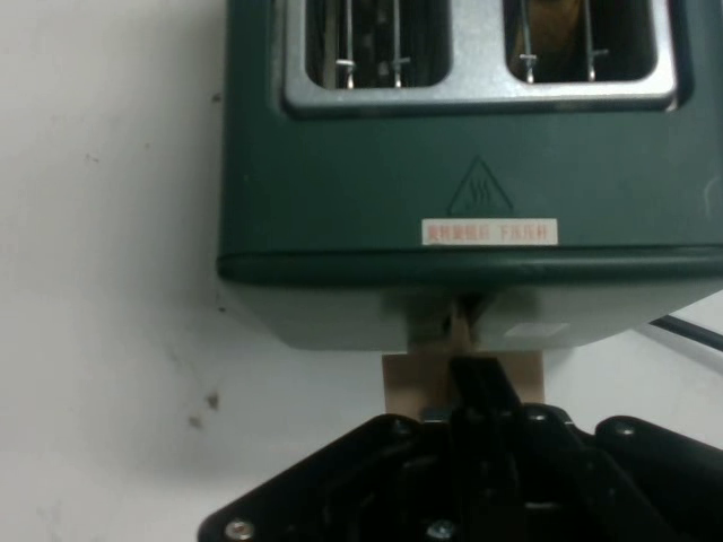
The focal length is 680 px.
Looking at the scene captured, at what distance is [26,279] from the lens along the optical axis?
0.326 m

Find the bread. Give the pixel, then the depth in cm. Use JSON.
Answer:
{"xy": [552, 35], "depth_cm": 18.6}

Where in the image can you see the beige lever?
[402,390]

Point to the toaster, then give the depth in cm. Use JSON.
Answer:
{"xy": [338, 226], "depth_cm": 15.9}

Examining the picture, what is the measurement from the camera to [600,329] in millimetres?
228

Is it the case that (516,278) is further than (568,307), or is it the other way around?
(568,307)

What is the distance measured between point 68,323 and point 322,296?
0.649ft

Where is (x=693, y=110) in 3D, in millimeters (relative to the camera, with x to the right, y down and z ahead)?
(77, -38, 161)

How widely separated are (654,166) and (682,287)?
30 millimetres

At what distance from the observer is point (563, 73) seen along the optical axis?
7.44 inches

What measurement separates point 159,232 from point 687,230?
0.803 feet

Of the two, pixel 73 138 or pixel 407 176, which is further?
pixel 73 138

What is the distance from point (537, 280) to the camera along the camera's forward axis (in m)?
0.158

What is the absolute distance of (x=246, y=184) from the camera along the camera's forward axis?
162 millimetres

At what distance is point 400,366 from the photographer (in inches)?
7.84

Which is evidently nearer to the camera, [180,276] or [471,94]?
[471,94]

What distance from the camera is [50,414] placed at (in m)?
0.312

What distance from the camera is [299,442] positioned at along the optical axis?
1.009ft

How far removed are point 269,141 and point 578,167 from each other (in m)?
0.073

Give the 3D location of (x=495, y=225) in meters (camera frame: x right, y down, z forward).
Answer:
(0.030, -0.010, 0.156)
